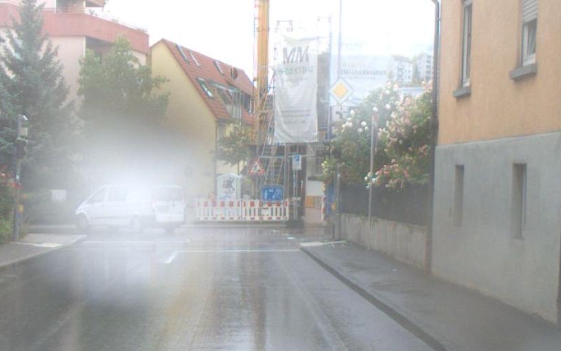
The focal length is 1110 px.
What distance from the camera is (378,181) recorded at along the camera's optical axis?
28.6 m

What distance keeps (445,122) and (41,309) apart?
3797 centimetres

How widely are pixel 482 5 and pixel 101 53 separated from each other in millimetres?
52665

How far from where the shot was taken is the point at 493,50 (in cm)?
1584

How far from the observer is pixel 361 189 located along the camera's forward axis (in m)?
31.3

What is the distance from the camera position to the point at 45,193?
52.9m

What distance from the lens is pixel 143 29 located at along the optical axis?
233 feet

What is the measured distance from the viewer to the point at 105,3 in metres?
65.6

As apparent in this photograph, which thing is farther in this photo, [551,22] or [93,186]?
[93,186]

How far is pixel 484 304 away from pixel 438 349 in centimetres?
345

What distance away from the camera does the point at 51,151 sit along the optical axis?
5351 cm

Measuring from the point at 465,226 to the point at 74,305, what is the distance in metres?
39.1

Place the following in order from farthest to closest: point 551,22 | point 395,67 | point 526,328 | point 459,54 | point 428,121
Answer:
1. point 395,67
2. point 428,121
3. point 459,54
4. point 551,22
5. point 526,328

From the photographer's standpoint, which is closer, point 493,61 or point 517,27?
point 517,27

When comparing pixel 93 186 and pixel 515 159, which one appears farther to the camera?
pixel 93 186

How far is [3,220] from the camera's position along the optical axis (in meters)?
34.2

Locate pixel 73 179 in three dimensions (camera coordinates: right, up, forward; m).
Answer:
(-11.26, -0.19, 60.37)

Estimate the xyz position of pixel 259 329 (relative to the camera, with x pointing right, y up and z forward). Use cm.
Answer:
(-96, -672, 5093)

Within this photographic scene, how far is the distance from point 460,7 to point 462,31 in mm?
392

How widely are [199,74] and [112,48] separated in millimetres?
13434

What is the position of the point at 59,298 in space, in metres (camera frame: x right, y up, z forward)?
(-10.75, -5.68, 53.92)

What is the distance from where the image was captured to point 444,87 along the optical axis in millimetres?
19318

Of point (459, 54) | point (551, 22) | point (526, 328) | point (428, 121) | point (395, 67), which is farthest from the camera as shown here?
point (395, 67)
